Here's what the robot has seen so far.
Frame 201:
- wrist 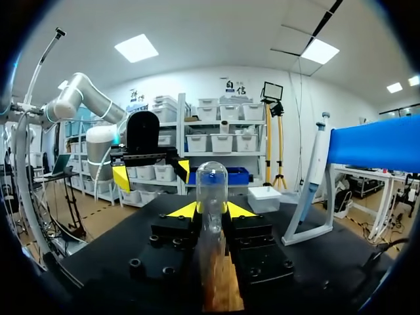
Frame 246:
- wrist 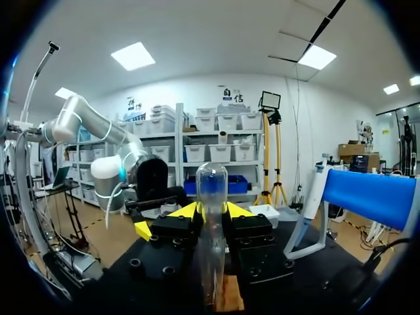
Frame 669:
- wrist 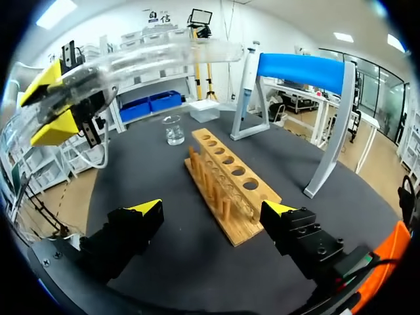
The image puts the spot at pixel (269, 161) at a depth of 0.34m.
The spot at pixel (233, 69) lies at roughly 2.34m from the camera.
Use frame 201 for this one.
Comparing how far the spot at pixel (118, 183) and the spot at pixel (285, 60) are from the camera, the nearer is the spot at pixel (118, 183).
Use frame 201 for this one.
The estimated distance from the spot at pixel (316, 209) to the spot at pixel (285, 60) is 2.61m.
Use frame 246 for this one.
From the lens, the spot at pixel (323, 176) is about 0.22m away.
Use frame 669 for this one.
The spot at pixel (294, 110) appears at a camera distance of 2.76m.
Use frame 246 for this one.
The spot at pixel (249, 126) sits 1.81m from the camera.
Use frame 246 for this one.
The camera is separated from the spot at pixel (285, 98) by 2.28m.
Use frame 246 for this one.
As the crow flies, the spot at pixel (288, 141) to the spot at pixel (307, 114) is 0.76m.
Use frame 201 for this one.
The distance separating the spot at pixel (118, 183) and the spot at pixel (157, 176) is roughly 1.87m.
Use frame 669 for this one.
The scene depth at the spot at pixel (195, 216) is 0.23m.
